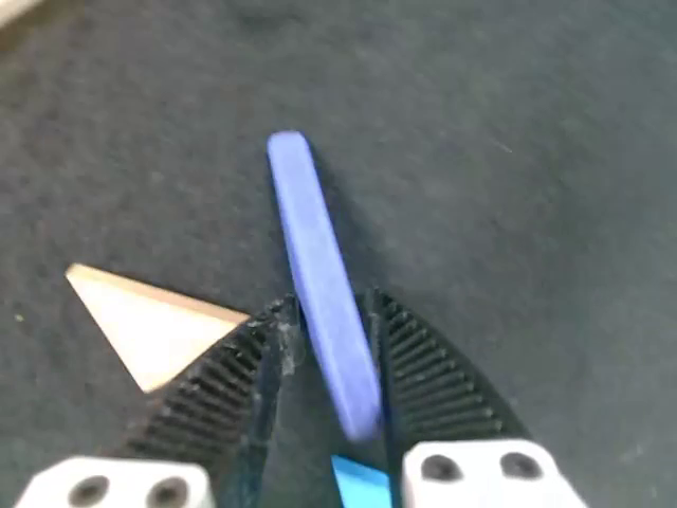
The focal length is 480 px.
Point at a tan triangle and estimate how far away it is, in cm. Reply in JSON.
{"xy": [153, 324], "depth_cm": 12.2}
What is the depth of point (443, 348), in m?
0.106
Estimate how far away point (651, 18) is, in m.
0.125
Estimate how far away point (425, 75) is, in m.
0.121
